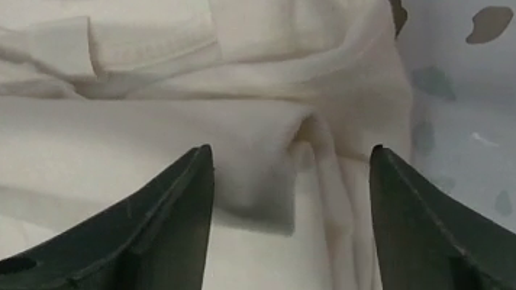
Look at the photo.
1. Quick one: lateral offset from the jaws to the cloth located at (38, 106), in centimetres? A rough figure will do. Number only. Count left as positive.
+8
2. Give me the depth of the cloth located at (38, 106). Give it in centimetres. A rough figure will do. Number only.
18
